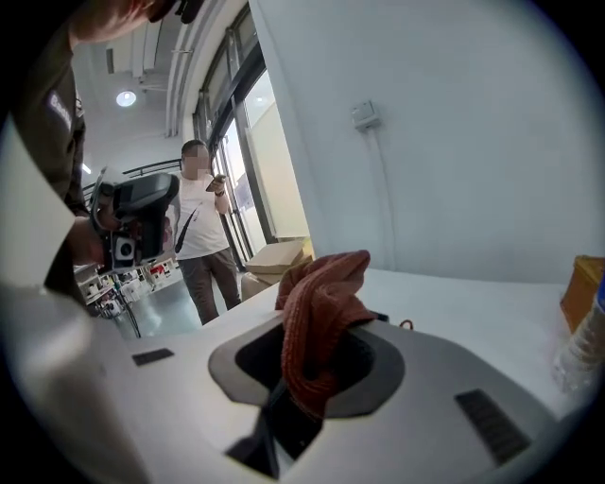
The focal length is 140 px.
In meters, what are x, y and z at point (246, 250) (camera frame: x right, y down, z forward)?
(-0.908, 0.160, 2.151)

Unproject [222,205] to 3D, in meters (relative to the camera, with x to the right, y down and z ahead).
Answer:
(-0.618, -0.269, 0.983)

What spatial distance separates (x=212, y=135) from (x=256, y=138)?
1220 millimetres

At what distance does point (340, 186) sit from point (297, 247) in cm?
32.4

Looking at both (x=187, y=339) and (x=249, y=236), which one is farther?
(x=249, y=236)

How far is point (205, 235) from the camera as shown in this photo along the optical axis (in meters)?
0.868

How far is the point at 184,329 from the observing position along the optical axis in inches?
62.38

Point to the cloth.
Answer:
(320, 317)

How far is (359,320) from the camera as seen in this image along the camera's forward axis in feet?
0.245

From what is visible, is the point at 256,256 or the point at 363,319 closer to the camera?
the point at 363,319

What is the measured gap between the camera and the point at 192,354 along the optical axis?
9.25 inches

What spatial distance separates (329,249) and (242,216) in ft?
5.510

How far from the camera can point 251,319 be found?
0.346m

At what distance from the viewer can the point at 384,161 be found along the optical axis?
1.251 feet

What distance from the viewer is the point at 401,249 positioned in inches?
17.02

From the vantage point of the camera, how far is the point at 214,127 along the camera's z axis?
156.0 centimetres

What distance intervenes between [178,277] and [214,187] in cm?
478.4

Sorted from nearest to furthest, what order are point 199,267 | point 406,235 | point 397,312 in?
point 397,312, point 406,235, point 199,267
